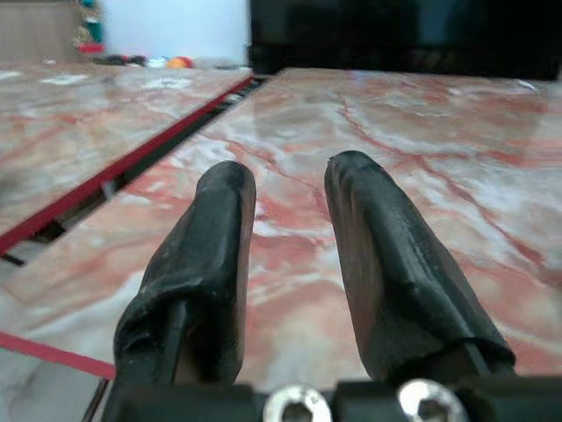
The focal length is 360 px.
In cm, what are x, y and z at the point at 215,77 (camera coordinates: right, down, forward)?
(-16.4, -32.2, 88.9)

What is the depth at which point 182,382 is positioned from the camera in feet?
0.228

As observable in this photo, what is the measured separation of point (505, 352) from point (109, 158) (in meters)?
0.481

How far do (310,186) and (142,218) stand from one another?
0.171 metres

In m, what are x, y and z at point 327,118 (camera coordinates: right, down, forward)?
(0.074, -0.142, 0.572)

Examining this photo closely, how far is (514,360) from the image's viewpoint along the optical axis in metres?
0.068

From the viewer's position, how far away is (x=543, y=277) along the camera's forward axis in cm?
26.2

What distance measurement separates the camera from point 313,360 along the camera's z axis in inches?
8.14

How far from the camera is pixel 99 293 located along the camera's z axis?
254 mm

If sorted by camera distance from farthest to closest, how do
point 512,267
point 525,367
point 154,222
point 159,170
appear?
point 159,170 > point 154,222 > point 512,267 > point 525,367

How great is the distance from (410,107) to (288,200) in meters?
0.399

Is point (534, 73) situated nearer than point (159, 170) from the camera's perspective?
No

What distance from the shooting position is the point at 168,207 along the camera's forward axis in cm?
34.6

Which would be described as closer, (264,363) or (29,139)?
(264,363)

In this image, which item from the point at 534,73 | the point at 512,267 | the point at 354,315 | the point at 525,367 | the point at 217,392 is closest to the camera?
the point at 217,392

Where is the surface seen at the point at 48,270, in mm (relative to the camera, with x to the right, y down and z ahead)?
(-181, 50, 276)

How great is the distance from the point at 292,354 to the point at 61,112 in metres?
0.639

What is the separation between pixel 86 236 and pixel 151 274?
278 millimetres

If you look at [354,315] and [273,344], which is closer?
[354,315]

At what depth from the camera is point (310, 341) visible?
21.7 centimetres

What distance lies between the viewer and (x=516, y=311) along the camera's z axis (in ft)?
0.776

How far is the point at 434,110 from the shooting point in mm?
627

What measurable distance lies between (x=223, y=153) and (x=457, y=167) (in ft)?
0.936
